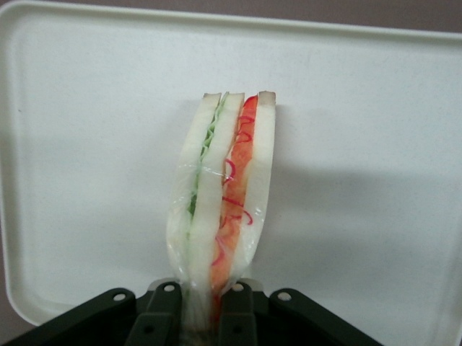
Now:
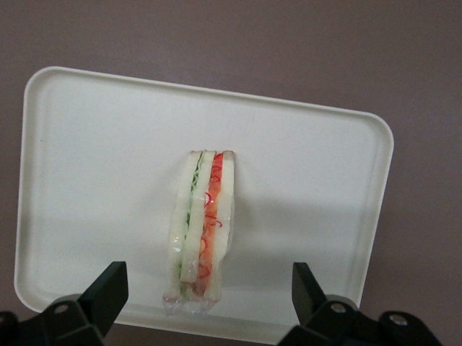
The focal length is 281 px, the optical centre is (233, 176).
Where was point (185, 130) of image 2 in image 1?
[208, 84]
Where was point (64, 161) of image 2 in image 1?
[51, 136]
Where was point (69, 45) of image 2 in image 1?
out of view
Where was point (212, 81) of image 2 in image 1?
[245, 7]
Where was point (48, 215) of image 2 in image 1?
[38, 207]
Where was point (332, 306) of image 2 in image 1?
on the gripper
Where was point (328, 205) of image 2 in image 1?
[419, 186]
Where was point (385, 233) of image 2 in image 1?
out of view
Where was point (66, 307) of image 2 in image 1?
on the gripper
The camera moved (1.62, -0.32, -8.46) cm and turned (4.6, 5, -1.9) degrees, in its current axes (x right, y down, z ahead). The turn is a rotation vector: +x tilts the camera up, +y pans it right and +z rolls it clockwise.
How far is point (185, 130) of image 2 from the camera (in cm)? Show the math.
Same point in image 1: (208, 84)
Lens distortion: small
With the camera's turn undone = (208, 84) rotated by (-4.6, -5, 1.9) degrees = (187, 106)
Disparity in y = 106 - 130 = -24 px
Pixels from centre = 106 - 176 = -70 px
Depth = (focal length * move down - pixels from centre * move ahead) / disparity = (281 * (-0.32) - (-70) * (-8.46)) / (-24) = (-89.92 - 592.2) / (-24) = -682.12 / (-24) = 28.4 cm
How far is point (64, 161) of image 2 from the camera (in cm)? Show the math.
Same point in image 1: (51, 136)
Lens distortion: small
With the camera's turn undone = (51, 136) rotated by (-4.6, -5, 1.9) degrees = (17, 150)
Disparity in x = 17 - 64 = -47 px
Pixels from centre = 17 - 233 = -216 px
Depth = (focal length * move right - pixels from centre * move ahead) / disparity = (281 * 1.62 - (-216) * (-8.46)) / (-47) = (455.22 - 1827.36) / (-47) = -1372.14 / (-47) = 29.2 cm
